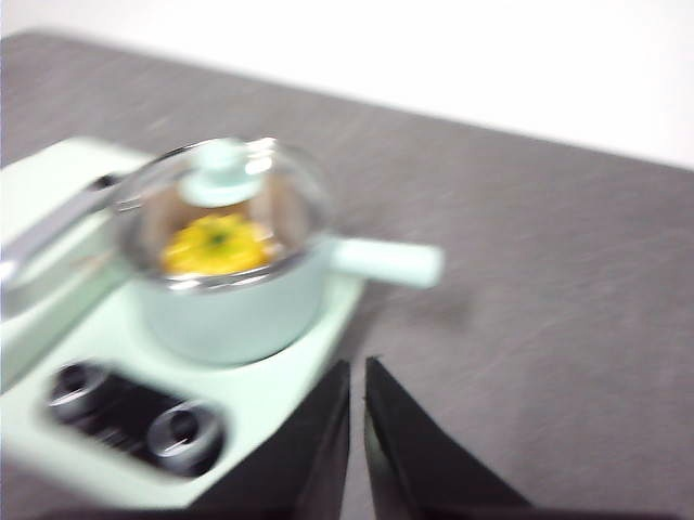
distance from the pumpkin at column 218, row 245 to the point at column 205, row 137 is roughly 36.2 centimeters
Of the point at column 492, row 259 and the pumpkin at column 218, row 245, nearest the camera position is the pumpkin at column 218, row 245.
Between the point at column 376, row 46 and the point at column 356, row 189, the one that lies farther from the camera is the point at column 376, row 46.
The point at column 49, row 112 lies at roughly 70.9 centimeters from the camera.
From where the picture was taken, the point at column 281, row 450 is about 8.0 centimeters away.
